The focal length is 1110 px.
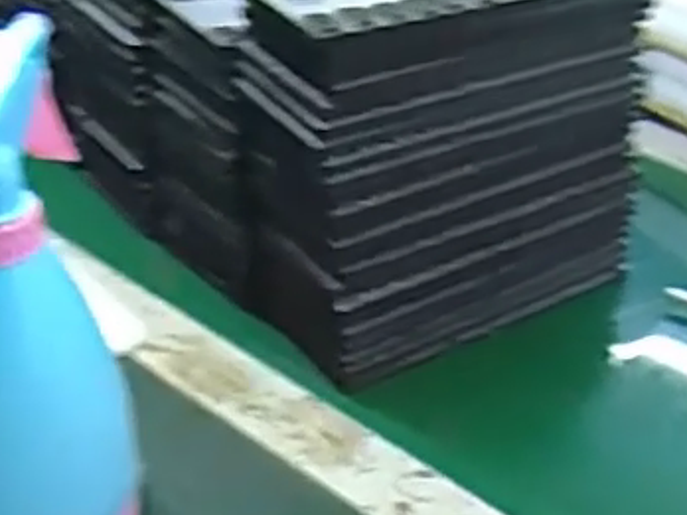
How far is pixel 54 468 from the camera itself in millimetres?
434

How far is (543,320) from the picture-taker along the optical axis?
0.621m

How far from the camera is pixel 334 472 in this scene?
508 mm

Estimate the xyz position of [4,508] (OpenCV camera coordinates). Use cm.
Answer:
(-12.2, 9.0, 43.4)

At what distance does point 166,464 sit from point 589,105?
273mm

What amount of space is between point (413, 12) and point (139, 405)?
21.7cm

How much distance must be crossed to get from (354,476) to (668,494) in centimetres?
14.4

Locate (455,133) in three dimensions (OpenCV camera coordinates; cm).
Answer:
(5.4, -6.0, 52.6)

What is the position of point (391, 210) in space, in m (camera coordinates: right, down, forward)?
(0.023, -0.023, 0.524)

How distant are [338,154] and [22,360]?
156 mm

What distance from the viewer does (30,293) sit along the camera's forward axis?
40.6cm

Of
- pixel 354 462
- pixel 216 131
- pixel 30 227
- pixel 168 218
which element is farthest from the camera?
pixel 168 218

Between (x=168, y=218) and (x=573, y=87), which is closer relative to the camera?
(x=573, y=87)

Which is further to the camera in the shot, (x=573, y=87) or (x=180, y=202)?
(x=180, y=202)

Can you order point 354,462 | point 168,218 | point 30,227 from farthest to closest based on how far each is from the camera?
1. point 168,218
2. point 354,462
3. point 30,227

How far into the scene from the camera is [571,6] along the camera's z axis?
0.528 m

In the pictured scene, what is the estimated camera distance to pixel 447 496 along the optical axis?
497 millimetres

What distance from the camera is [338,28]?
0.464 m

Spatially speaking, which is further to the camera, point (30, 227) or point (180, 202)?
point (180, 202)

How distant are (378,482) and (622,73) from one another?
245mm

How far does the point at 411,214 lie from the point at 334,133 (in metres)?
0.070

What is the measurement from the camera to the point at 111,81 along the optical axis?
2.080 feet

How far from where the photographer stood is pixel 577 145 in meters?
0.578
